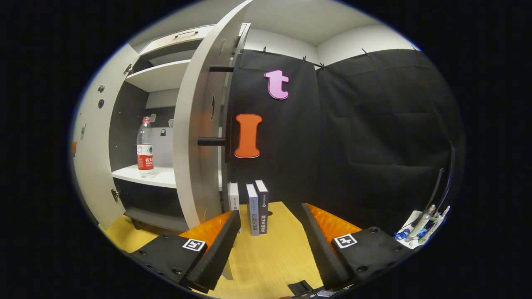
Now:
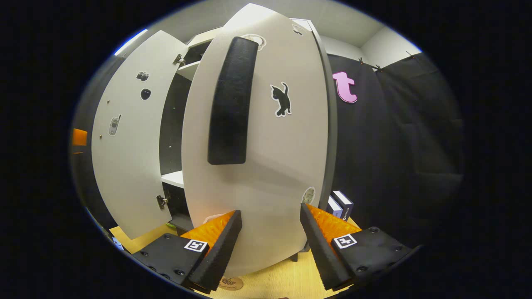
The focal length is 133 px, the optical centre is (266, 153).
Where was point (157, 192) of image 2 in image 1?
[111, 186]
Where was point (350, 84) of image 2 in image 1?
[284, 82]
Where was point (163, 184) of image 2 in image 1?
[114, 179]
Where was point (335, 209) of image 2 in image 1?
[251, 196]
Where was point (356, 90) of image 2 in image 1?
[289, 87]
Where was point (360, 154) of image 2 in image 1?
[287, 147]
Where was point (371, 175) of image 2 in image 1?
[301, 166]
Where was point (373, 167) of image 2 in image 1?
[302, 159]
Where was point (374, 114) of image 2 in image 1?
[305, 109]
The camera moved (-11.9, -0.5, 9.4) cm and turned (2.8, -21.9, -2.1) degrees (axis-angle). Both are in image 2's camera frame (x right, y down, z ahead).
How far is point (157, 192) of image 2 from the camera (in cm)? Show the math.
Match in image 1: (111, 186)
Lens distortion: too large to triangulate
Depth by eye ≈ 31.1 cm
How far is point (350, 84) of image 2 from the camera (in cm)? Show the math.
Match in image 1: (284, 82)
Lens distortion: too large to triangulate
Depth by eye ≈ 65.6 cm
